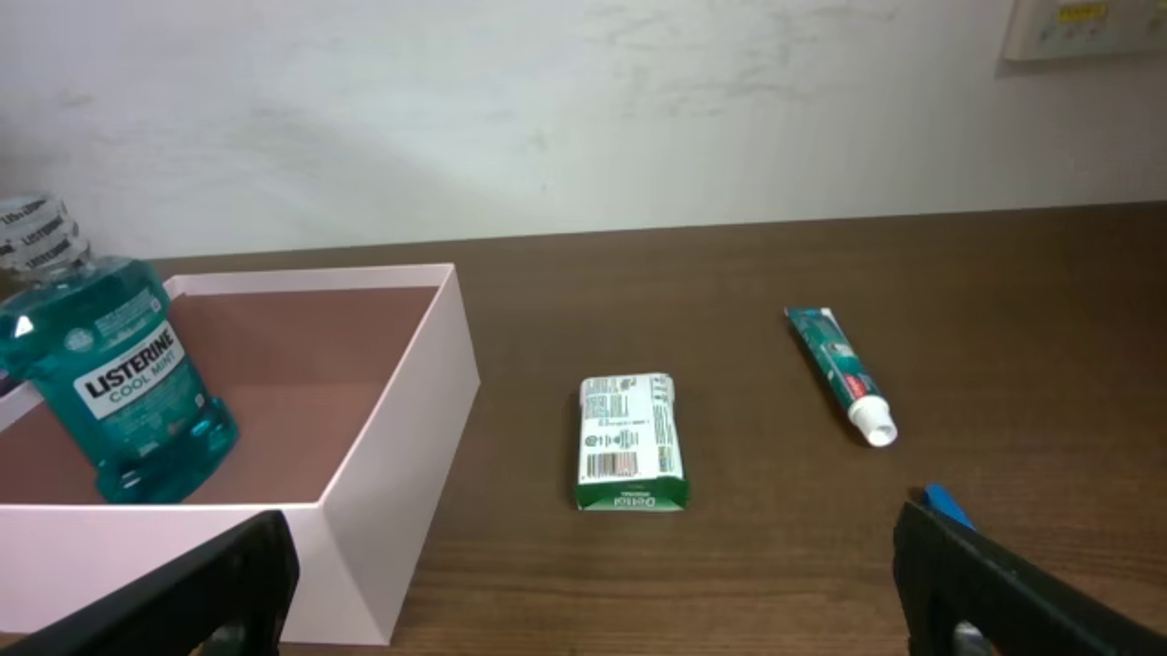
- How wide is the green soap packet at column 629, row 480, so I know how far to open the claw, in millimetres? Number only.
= 51
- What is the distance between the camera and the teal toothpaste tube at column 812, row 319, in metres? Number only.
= 0.420
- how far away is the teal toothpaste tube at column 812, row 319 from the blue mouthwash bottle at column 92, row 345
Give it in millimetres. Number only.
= 428
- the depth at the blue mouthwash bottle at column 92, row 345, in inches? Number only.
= 11.4
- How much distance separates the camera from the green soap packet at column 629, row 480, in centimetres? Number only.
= 29.1
